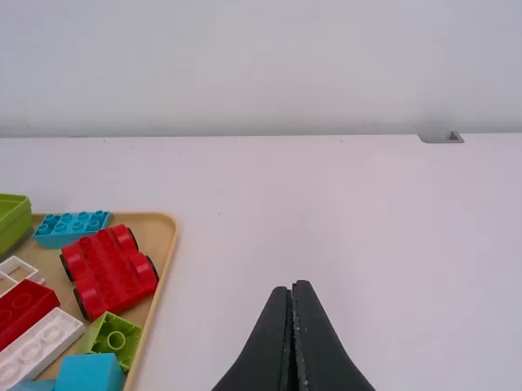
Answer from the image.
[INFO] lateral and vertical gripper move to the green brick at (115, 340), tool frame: 5.0 inches left, 6.0 inches down
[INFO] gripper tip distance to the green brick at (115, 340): 8.9 inches
